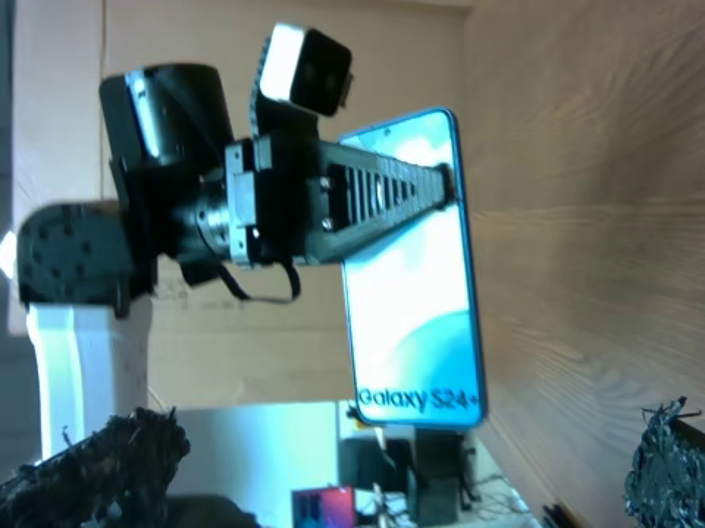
Measured along the approach axis, the fingertips are short of the phone at x=411, y=314 by 5.4 in.
